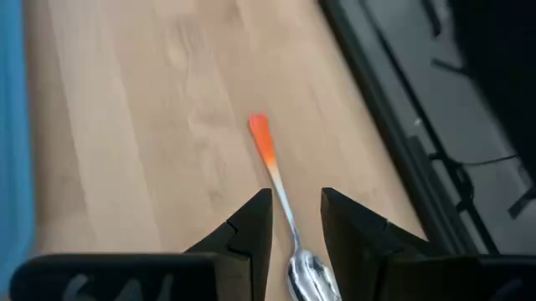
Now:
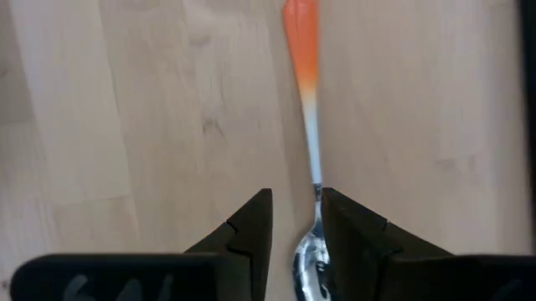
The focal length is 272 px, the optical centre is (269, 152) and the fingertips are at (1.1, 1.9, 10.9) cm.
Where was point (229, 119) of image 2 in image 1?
[226, 190]
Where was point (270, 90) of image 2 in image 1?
[249, 170]
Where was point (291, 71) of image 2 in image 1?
[260, 157]
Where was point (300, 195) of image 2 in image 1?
[281, 233]
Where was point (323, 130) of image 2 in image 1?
[286, 188]
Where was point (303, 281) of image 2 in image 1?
[299, 284]
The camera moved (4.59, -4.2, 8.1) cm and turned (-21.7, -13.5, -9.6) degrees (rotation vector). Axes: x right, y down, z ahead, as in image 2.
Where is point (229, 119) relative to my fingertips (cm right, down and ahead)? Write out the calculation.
In image 1: (226, 190)
Lens distortion: small
Without the rotation = (226, 190) rotated by (21.7, 13.5, 9.6) degrees = (294, 83)
Parallax in x = 294 − 229 = 65 px
Pixels from centre = 294 − 269 = 25 px
Depth = (focal length × move right − pixels from centre × move ahead) / parallax = (272 × 4.59 − 25 × 8.1) / 65 = (1248.48 − 202.5) / 65 = 1045.98 / 65 = 16.1 cm
Right of the camera = (x − centre x) × depth / focal length = (229 − 269) × 16.1 / 272 = -2.4 cm
Down from the camera = (y − centre y) × depth / focal length = (119 − 152) × 16.1 / 272 = -2.0 cm
From the fingertips = (right, down, depth) − fingertips = (-2.4, -2.0, 16.1) − (1.1, 1.9, 10.9) = (-3.5, -3.9, 5.2) cm
Is that point where the fingertips would close? no
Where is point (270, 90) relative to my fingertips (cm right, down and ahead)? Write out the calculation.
In image 1: (249, 170)
Lens distortion: small
Without the rotation = (249, 170) rotated by (21.7, 13.5, 9.6) degrees = (321, 65)
Parallax in x = 321 − 270 = 51 px
Pixels from centre = 321 − 269 = 52 px
Depth = (focal length × move right − pixels from centre × move ahead) / parallax = (272 × 4.59 − 52 × 8.1) / 51 = (1248.48 − 421.2) / 51 = 827.28 / 51 = 16.2 cm
Right of the camera = (x − centre x) × depth / focal length = (270 − 269) × 16.2 / 272 = 0.1 cm
Down from the camera = (y − centre y) × depth / focal length = (90 − 152) × 16.2 / 272 = -3.7 cm
From the fingertips = (right, down, depth) − fingertips = (0.1, -3.7, 16.2) − (1.1, 1.9, 10.9) = (-1.0, -5.6, 5.3) cm
Is that point where the fingertips would close? no
